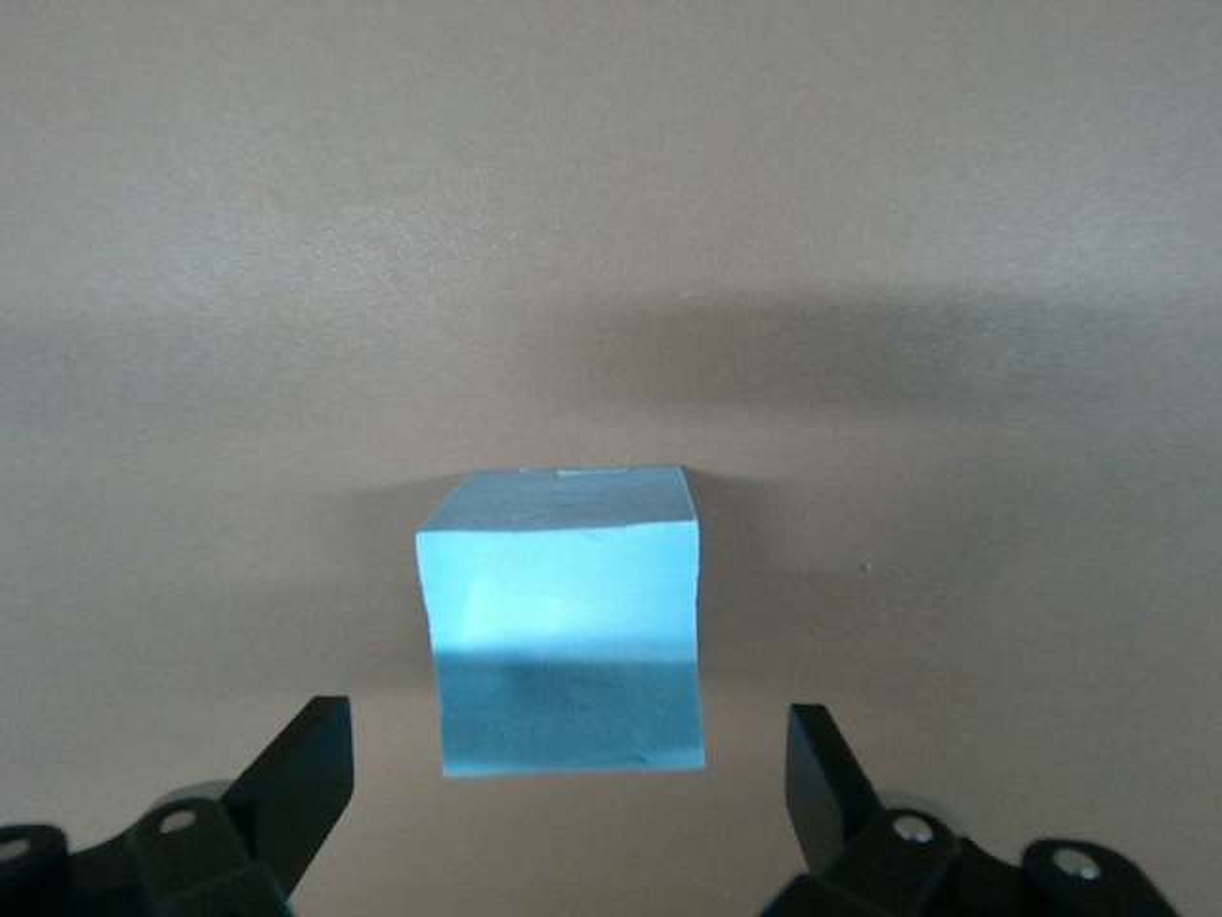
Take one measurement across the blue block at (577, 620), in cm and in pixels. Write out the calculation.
Real size ≈ 5.6 cm
Endpoints: (430, 625), (696, 616)
Size in pixels = sqrt((696 - 430)^2 + (625 - 616)^2) = 266 px
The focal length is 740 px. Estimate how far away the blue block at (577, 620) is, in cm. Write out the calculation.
Depth = focal length * real size / size in pixels = 740 * 5.6 / 266 = 15.6 cm
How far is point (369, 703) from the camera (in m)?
0.23
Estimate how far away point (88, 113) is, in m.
0.20
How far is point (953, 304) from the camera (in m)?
0.21
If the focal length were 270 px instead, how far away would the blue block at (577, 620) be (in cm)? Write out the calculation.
Depth = focal length * real size / size in pixels = 270 * 5.6 / 266 = 5.7 cm
